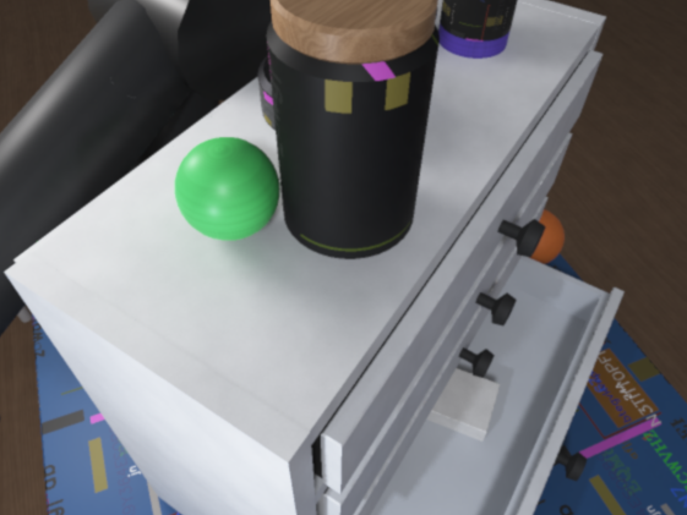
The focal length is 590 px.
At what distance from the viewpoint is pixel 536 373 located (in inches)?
26.33

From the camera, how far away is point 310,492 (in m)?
0.32

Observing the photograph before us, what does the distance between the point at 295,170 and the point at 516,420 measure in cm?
46.0

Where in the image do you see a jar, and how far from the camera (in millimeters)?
(352, 98), 241 millimeters

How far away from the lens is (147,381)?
0.981ft

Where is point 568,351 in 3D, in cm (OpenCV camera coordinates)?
(26.4, 11.0, 68.8)

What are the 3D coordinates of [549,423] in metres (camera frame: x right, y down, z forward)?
(0.201, 0.162, 0.574)

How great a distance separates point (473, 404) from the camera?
619mm

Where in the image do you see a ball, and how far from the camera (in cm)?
[227, 188], 29.4 cm

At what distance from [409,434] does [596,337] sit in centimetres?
26.5

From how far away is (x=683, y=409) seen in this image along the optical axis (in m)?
0.66

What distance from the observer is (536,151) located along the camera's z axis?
0.42 metres

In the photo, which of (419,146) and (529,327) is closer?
(419,146)

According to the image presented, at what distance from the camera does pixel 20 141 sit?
0.39 metres

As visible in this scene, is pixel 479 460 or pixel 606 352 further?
pixel 606 352

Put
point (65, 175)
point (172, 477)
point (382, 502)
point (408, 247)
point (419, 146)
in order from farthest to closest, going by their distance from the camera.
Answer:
1. point (382, 502)
2. point (172, 477)
3. point (65, 175)
4. point (408, 247)
5. point (419, 146)

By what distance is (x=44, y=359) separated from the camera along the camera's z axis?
0.70 m

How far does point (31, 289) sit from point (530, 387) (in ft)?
1.73

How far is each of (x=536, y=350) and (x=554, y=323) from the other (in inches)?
1.88

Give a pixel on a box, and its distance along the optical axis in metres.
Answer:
[465, 404], 0.619 metres
